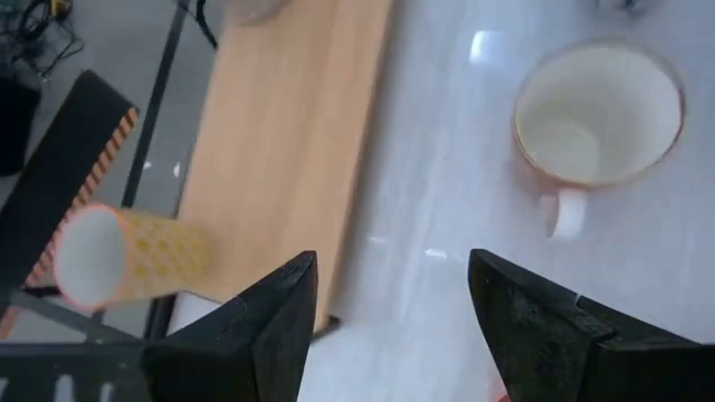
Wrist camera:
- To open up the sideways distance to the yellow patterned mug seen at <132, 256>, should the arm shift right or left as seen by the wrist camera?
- right
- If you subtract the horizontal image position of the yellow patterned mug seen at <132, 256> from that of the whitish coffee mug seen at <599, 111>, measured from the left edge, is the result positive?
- yes
